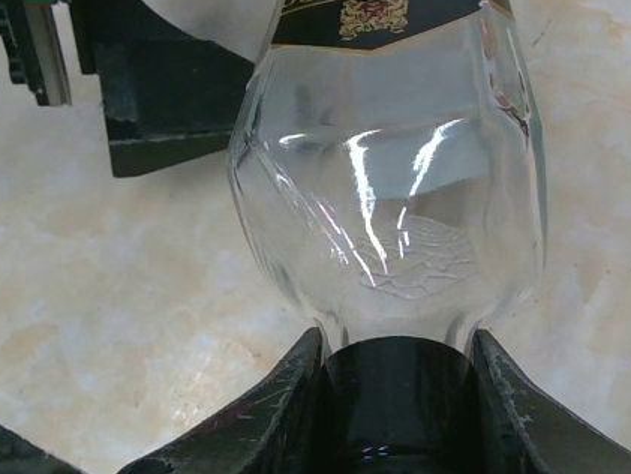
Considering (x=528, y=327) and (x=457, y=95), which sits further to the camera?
(x=528, y=327)

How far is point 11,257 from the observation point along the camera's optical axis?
0.295m

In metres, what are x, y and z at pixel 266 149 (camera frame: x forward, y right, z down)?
(0.134, -0.009, -0.018)

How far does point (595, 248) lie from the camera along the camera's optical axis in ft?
0.737

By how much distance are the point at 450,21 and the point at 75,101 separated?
8.87 inches

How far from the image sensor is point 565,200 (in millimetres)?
235

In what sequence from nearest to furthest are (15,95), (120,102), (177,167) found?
(120,102) < (177,167) < (15,95)

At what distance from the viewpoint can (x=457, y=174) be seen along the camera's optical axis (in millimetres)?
123

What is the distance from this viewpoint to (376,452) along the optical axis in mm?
106

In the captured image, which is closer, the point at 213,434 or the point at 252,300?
the point at 213,434

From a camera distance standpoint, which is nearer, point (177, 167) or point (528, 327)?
point (528, 327)

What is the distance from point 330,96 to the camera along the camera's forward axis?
0.137 m

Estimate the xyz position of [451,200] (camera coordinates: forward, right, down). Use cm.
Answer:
(12.3, 2.6, -0.7)

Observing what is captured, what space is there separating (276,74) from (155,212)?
15.0cm

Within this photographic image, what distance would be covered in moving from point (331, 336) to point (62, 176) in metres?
0.214

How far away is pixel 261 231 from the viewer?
13.5 cm

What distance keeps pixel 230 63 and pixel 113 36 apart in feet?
0.143

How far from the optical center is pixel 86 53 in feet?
0.873

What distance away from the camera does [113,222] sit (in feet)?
0.943

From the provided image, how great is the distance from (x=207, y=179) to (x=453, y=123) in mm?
173

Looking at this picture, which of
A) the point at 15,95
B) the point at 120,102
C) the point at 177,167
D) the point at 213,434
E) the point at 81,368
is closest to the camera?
the point at 213,434

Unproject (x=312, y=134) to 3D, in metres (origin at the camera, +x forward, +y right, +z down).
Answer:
(0.132, 0.000, -0.021)
